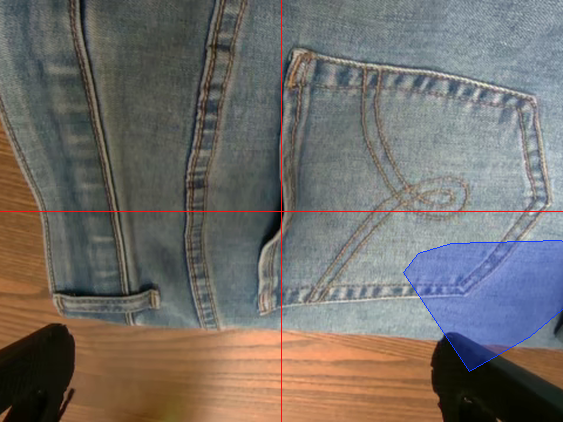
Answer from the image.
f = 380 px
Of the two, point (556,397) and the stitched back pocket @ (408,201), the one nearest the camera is point (556,397).
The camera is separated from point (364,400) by 295 millimetres.
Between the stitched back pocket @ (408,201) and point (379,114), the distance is 52 millimetres.
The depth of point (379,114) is 189 millimetres.
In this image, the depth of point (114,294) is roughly 231 millimetres.
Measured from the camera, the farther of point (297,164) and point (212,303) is point (212,303).
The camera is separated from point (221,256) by 222 millimetres.
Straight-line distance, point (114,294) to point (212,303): 62 millimetres.
